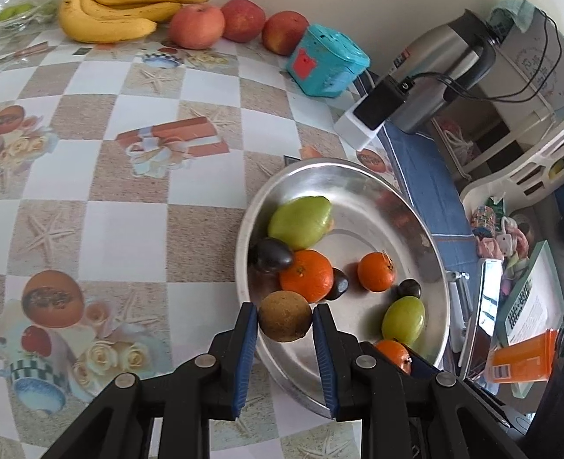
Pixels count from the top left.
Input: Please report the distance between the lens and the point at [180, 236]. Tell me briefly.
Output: About 18.8 centimetres from the camera.
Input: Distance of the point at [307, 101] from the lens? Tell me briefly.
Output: 32.9 centimetres from the camera.
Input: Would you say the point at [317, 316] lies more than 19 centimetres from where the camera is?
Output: no
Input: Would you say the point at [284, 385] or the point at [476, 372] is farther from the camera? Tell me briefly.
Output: The point at [476, 372] sits farther back.
